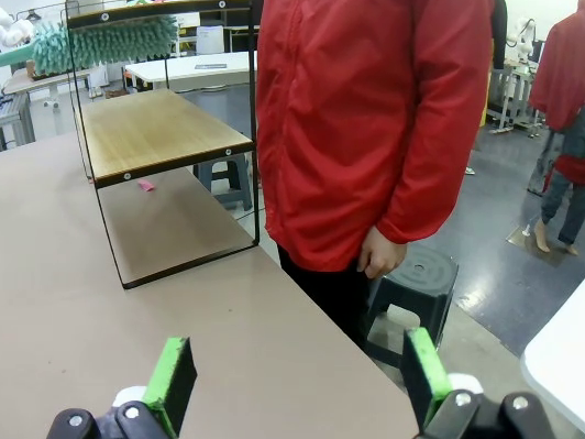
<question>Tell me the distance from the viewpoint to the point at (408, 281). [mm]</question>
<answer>about 1234 mm</answer>
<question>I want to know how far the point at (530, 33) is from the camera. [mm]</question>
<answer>about 3573 mm</answer>
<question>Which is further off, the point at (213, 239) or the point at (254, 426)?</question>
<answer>the point at (213, 239)</answer>
